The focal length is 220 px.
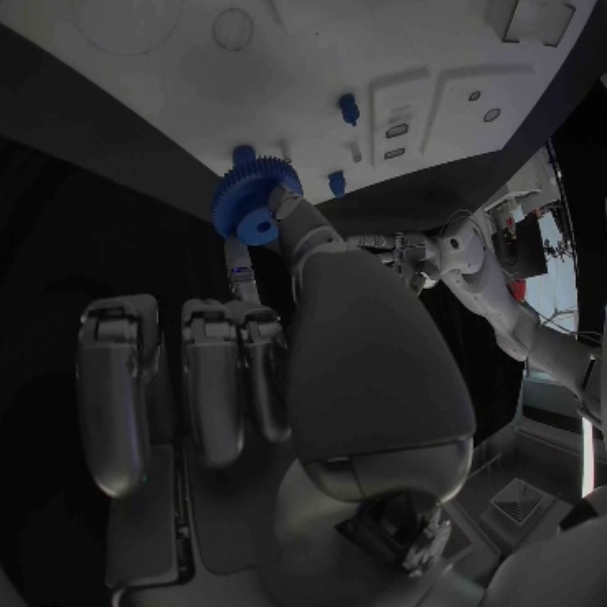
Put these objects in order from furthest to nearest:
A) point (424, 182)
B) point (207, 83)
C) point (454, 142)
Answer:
point (424, 182) > point (454, 142) > point (207, 83)

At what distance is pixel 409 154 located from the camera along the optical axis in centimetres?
22.8

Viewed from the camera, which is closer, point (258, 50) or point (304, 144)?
point (258, 50)

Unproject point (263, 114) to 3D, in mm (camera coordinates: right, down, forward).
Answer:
(-32, -121, 149)

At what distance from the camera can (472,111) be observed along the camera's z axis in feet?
0.509

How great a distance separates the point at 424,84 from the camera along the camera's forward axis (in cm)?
13.3

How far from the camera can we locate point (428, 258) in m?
0.364

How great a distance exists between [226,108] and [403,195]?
1.097 feet

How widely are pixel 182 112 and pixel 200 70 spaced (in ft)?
0.114

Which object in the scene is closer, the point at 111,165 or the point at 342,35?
the point at 342,35

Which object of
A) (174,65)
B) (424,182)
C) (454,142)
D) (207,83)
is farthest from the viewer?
(424,182)

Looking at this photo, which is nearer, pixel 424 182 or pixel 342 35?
pixel 342 35

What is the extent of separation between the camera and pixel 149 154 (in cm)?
15.0

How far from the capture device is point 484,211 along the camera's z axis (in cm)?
119.0

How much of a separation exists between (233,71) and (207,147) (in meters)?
0.069

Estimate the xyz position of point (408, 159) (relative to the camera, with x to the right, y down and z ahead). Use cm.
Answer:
(13.6, -14.6, 24.1)

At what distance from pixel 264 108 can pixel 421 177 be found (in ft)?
0.908

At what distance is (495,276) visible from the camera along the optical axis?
1.144 ft

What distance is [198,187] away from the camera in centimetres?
22.2

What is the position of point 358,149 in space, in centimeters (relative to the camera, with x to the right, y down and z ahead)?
(5.9, -12.9, 20.5)

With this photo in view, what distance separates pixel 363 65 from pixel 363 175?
0.156m

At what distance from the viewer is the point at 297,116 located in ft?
0.522

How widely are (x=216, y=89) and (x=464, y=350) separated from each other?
1524mm
